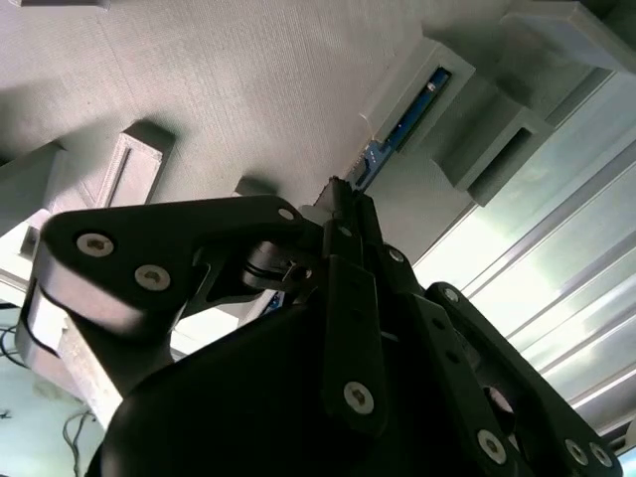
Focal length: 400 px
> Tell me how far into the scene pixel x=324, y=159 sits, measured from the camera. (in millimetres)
164 mm
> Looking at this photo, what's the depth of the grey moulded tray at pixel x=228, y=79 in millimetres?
147 mm
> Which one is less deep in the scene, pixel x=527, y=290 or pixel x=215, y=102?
pixel x=215, y=102
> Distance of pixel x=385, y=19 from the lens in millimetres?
136 mm
